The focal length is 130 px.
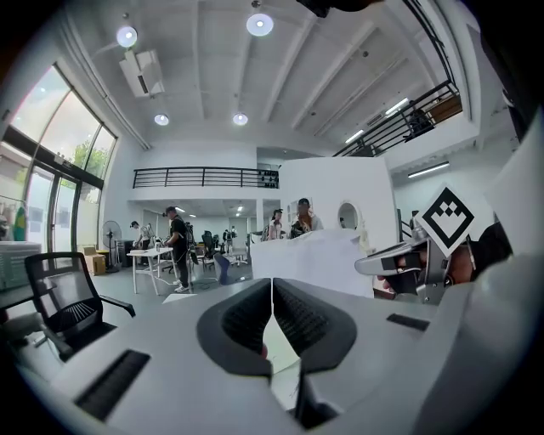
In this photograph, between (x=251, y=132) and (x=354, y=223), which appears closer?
(x=354, y=223)

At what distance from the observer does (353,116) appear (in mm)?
5021

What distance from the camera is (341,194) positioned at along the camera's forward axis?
8.141 feet

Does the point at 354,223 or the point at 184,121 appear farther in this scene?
the point at 184,121

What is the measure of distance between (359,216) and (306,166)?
87.29 inches

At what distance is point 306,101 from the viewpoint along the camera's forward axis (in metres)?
4.720

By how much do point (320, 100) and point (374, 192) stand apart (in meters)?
5.660

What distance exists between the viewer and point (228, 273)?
11.074ft

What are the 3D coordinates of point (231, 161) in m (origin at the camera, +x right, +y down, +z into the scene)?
(-1.774, -2.339, 5.290)

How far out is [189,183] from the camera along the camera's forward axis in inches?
181.70

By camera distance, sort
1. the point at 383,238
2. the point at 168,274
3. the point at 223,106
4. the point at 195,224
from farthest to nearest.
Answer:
1. the point at 195,224
2. the point at 223,106
3. the point at 168,274
4. the point at 383,238

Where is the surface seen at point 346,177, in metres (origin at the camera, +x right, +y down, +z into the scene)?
(1.492, -0.747, 2.338)

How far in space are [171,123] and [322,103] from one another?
7.148 metres

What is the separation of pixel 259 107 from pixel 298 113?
1972mm

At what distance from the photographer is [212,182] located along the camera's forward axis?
4.922 m

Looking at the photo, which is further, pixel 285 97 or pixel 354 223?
pixel 285 97

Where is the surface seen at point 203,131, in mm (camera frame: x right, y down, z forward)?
(-3134, -3845, 4896)

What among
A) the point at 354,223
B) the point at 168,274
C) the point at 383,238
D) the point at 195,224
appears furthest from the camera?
the point at 195,224

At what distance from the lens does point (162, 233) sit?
253.02 inches

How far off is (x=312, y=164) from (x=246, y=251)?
136.97 inches

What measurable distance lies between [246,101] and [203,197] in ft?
14.839

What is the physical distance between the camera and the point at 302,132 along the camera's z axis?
6591mm

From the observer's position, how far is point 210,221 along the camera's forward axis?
7.861 meters
